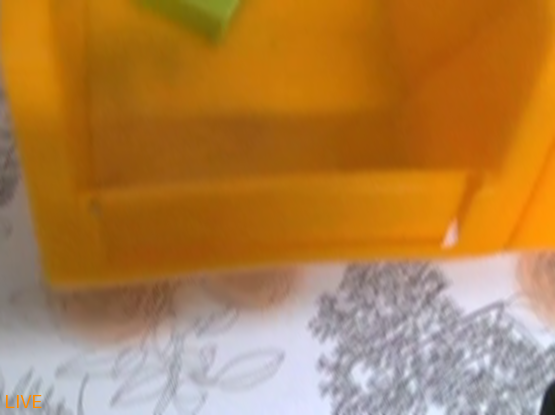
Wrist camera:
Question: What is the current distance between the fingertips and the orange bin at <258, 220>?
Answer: Approx. 6.5 cm.

